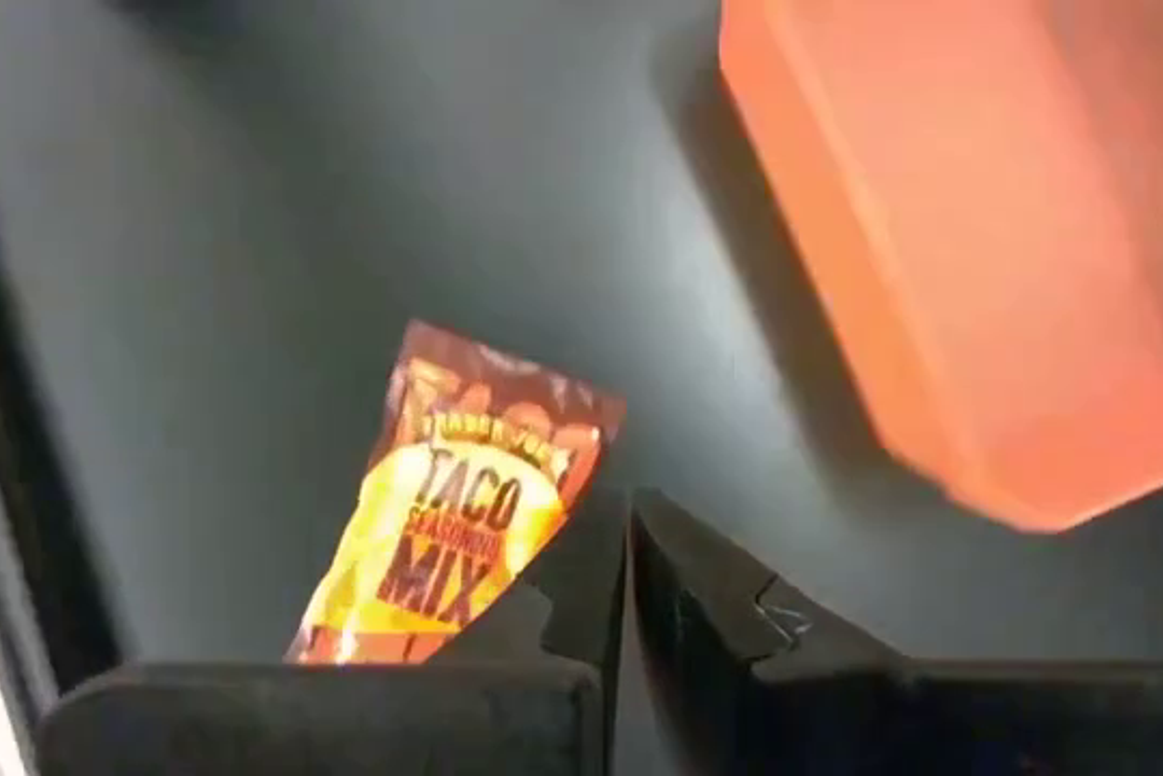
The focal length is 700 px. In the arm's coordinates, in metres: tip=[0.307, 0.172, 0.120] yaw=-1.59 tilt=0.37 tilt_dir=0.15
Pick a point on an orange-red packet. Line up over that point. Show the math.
Orange-red packet: at (446, 518)
Spot straight below the gripper: (621, 456)
Gap right in the image ≈ -0.057 m
Gap up in the image ≈ -0.019 m
Image right, in the arm's axes = (cos(yaw), sin(yaw)) = (cos(-1.59), sin(-1.59)) = (-0.019, -1.000)
Image up, in the arm's axes = (-sin(yaw), cos(yaw)) = (1.000, -0.019)
Move = gap right × image right + gap up × image up = -0.057 × (-0.019, -1.000) + (-0.019) × (1.000, -0.019) = (-0.018, 0.057) m
Goal = tip + move = (0.307, 0.172) + (-0.018, 0.057) = (0.289, 0.229) m
Length of the move = √((-0.018)² + 0.057²) = 0.060 m
Lined up before the move (within 0.02 m)? 0.060 ≥ 0.02, so no
